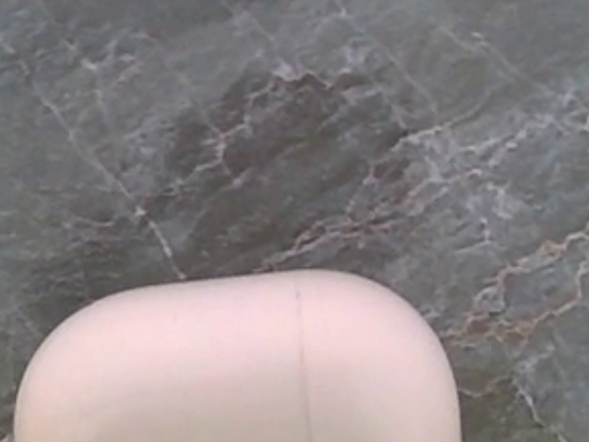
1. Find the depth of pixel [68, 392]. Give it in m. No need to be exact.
0.07 m
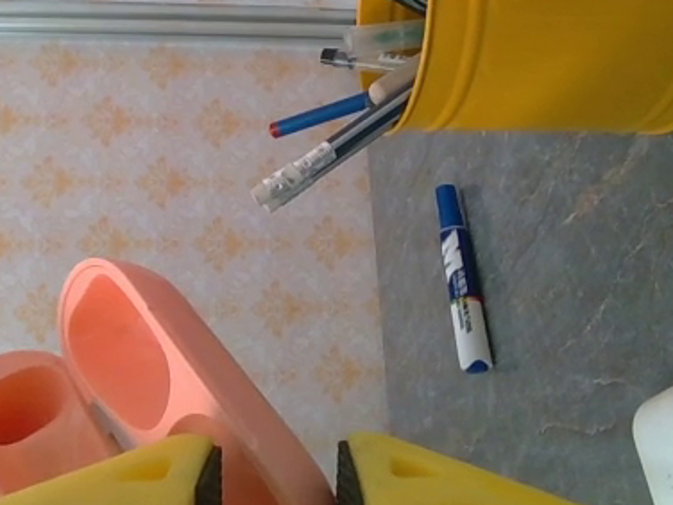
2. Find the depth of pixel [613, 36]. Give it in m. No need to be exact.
0.24 m
